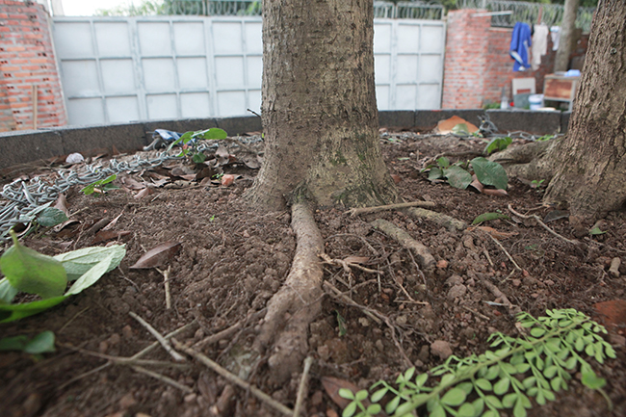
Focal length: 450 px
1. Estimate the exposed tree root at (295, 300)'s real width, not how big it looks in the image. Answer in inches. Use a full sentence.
Side to side, the width of the exposed tree root at (295, 300) is about 2.6 inches.
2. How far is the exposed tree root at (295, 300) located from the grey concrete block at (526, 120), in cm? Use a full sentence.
Going straight from the exposed tree root at (295, 300) to the grey concrete block at (526, 120) covers 173.3 centimeters.
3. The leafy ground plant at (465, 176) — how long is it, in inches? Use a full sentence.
The object referred to as the leafy ground plant at (465, 176) is roughly 8.0 inches long.
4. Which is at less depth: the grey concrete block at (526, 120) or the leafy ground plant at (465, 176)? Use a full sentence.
Of the grey concrete block at (526, 120) and the leafy ground plant at (465, 176), the one in front from the camera's view is the leafy ground plant.
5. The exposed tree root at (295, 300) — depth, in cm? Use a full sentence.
The exposed tree root at (295, 300) sits 62.3 centimeters from the camera.
